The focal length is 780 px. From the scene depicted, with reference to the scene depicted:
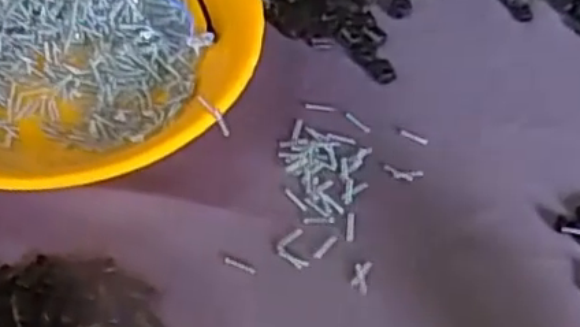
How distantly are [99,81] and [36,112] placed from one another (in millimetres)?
41

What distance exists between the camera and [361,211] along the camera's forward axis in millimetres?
421

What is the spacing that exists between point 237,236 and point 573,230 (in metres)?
0.17

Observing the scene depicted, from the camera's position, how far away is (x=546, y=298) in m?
0.40

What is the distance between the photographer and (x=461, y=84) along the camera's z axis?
1.589 ft

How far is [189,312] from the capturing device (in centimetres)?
37.2

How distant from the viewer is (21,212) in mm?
388

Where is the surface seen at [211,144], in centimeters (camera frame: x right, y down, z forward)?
(-4.4, -1.1, 43.1)

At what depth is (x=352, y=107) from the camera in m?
0.46

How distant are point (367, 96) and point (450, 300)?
134 millimetres

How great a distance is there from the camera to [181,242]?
39.3cm

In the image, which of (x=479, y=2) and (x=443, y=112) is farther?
(x=479, y=2)

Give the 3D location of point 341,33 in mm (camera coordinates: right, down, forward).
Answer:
(29, -79, 501)

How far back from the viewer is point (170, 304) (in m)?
0.37

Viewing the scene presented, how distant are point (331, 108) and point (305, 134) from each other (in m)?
0.03

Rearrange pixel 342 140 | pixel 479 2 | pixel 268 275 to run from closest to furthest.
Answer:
pixel 268 275 → pixel 342 140 → pixel 479 2

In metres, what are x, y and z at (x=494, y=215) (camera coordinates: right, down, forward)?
(0.103, 0.028, 0.429)

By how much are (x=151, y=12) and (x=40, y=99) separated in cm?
8.7

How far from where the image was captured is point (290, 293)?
1.270 feet

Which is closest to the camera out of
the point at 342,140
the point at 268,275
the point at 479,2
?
the point at 268,275

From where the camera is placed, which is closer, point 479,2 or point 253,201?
point 253,201

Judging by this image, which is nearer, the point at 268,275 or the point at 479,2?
the point at 268,275

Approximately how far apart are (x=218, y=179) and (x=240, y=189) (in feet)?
0.04
